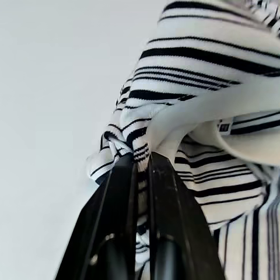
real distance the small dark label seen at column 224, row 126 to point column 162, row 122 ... 4.3 cm
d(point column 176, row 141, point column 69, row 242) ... 7.2 cm
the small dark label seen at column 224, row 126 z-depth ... 10.7 cm
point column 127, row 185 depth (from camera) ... 6.5 cm
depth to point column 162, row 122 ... 9.2 cm
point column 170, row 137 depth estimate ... 10.0 cm
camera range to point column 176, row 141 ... 10.3 cm
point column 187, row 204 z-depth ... 5.8 cm
